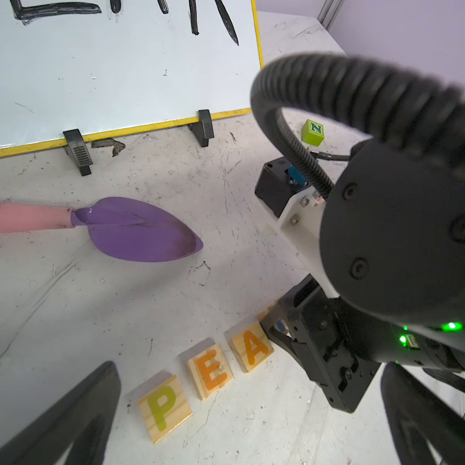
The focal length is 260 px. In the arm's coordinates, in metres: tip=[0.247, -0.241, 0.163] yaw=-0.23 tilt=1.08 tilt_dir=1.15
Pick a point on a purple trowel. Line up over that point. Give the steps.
Purple trowel: at (137, 230)
Where the gripper would land: (191, 396)
Gap right in the image: about -0.067 m
Gap up in the image: about 0.115 m
Image right, in the arm's axes = (cos(yaw), sin(yaw)) = (cos(-0.23), sin(-0.23)) = (0.974, -0.228)
Image up, in the arm's axes = (-sin(yaw), cos(yaw)) = (0.228, 0.974)
Move = gap right * image right + gap up * image up = -0.067 * (0.974, -0.228) + 0.115 * (0.228, 0.974) = (-0.039, 0.127) m
New position = tip + move = (0.247, -0.241) + (-0.039, 0.127) = (0.208, -0.114) m
Length of the move = sqrt((-0.039)^2 + 0.127^2) = 0.133 m
Lined up already (within 0.02 m)? 0.133 >= 0.02, so no
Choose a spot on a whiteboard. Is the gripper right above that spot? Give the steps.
Whiteboard: at (68, 80)
Where the gripper would land: (191, 396)
Gap right in the image: about -0.151 m
Gap up in the image: about 0.228 m
Image right, in the arm's axes = (cos(yaw), sin(yaw)) = (cos(-0.23), sin(-0.23)) = (0.974, -0.228)
Image up, in the arm's axes = (-sin(yaw), cos(yaw)) = (0.228, 0.974)
Move = gap right * image right + gap up * image up = -0.151 * (0.974, -0.228) + 0.228 * (0.228, 0.974) = (-0.095, 0.257) m
New position = tip + move = (0.247, -0.241) + (-0.095, 0.257) = (0.152, 0.016) m
Length of the move = sqrt((-0.095)^2 + 0.257^2) = 0.274 m
Lined up (within 0.02 m)? 0.274 >= 0.02, so no
